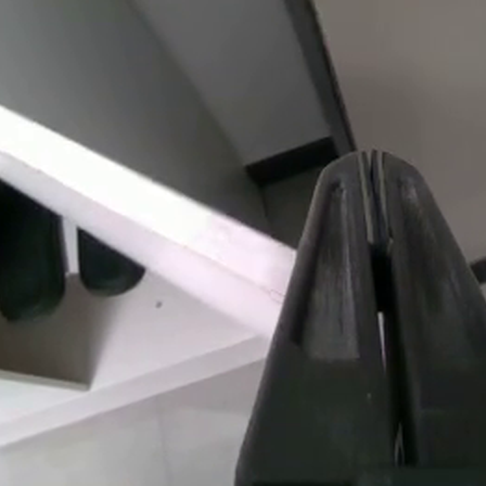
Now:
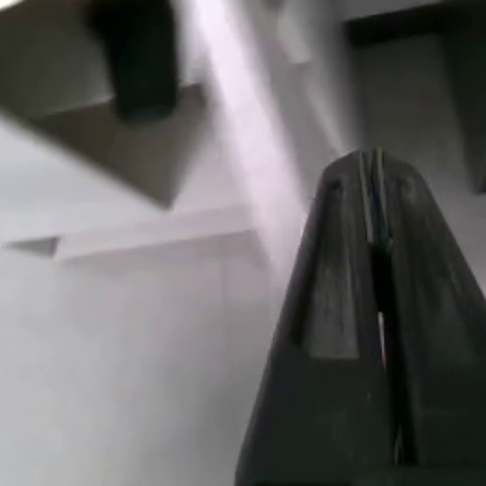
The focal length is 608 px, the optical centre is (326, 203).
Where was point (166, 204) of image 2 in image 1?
[85, 384]
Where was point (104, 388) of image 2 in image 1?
out of view
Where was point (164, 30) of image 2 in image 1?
[43, 226]
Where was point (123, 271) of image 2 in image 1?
[57, 453]
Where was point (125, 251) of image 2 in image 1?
[57, 431]
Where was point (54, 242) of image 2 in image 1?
out of view
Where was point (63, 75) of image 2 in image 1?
out of view
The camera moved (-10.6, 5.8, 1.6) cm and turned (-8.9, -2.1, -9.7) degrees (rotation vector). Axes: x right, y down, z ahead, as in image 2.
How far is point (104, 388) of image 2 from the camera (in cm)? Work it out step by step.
Same point in image 1: out of view, so can't triangulate
Depth by eye ≈ 99.1 cm
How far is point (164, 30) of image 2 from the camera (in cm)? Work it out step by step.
Same point in image 1: (43, 226)
Lens distortion: small
With the camera's turn undone = (43, 226) rotated by (8.9, 2.1, 9.7) degrees = (75, 86)
Parallax in x = 75 - 164 = -89 px
Pixels from centre = 75 - 326 = -251 px
Depth = (focal length * move right - pixels from centre * move ahead) / parallax = (608 * (-10.6) - (-251) * 1.6) / (-89) = (-6444.8 - (-401.6)) / (-89) = -6043.2 / (-89) = 67.9 cm
